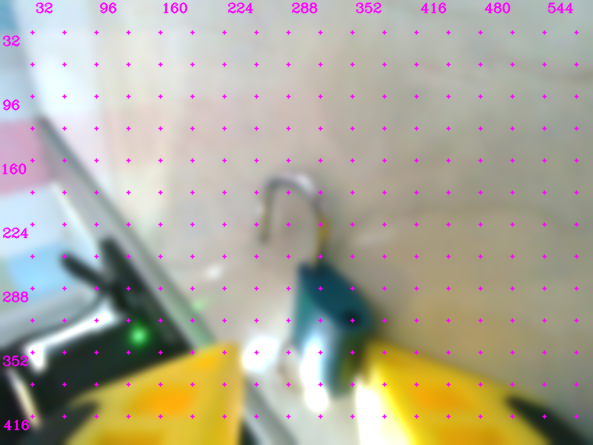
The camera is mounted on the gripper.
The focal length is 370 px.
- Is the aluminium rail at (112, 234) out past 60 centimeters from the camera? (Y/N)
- N.
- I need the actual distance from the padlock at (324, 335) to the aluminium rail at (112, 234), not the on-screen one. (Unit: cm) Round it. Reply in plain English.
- distance from the padlock at (324, 335) to the aluminium rail at (112, 234) is roughly 24 centimeters
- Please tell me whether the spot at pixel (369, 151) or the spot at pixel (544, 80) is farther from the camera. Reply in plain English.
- Between the spot at pixel (369, 151) and the spot at pixel (544, 80), the more distant from the lens is the spot at pixel (369, 151).
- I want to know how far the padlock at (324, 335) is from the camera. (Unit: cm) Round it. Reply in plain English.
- The padlock at (324, 335) has a depth from the camera of 8 centimeters.
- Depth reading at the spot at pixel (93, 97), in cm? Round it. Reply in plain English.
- Relative to the camera, the spot at pixel (93, 97) sits at a depth of 20 centimeters.
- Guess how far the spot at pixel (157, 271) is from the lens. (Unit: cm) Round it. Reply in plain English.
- From the lens, the spot at pixel (157, 271) is about 22 centimeters away.
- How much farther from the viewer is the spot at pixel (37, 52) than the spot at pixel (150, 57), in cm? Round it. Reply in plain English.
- Measured from the camera, the spot at pixel (37, 52) sits behind the spot at pixel (150, 57) by 14 centimeters.
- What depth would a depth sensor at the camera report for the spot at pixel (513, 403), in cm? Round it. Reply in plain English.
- The distance between the lens and the spot at pixel (513, 403) is 6 centimeters.
